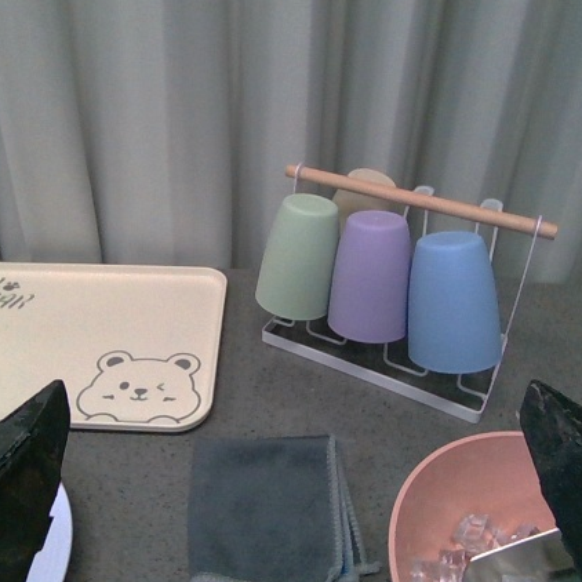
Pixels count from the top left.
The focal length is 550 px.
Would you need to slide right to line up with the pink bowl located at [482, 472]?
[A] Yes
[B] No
[A] Yes
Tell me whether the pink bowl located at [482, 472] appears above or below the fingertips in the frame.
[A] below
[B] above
[A] below
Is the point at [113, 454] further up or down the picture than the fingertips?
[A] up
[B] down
[B] down
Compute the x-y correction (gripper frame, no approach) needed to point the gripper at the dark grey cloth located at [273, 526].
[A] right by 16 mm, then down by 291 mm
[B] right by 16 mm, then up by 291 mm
[A] right by 16 mm, then down by 291 mm
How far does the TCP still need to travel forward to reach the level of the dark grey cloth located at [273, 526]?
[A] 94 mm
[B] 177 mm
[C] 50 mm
[B] 177 mm
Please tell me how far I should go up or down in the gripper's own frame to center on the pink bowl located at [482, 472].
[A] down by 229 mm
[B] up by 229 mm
[A] down by 229 mm
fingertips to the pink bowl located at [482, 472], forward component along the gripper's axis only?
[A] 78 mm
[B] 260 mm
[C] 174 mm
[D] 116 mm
[C] 174 mm
